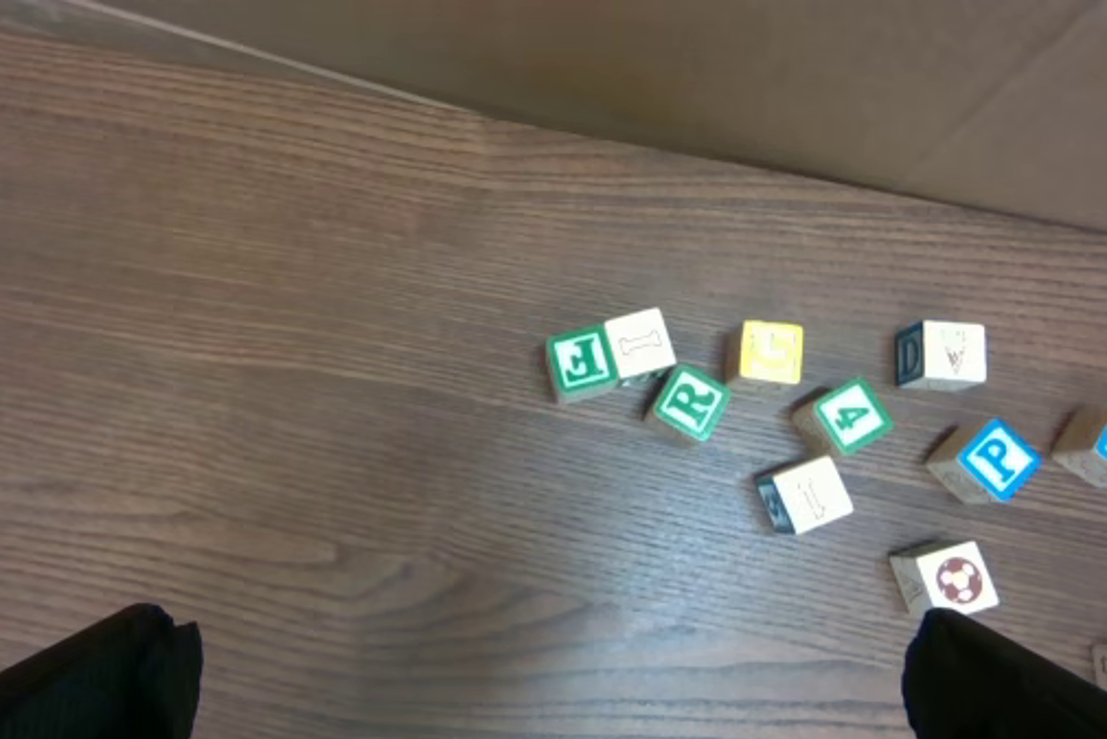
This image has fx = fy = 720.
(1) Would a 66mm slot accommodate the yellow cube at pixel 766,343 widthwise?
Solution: Yes
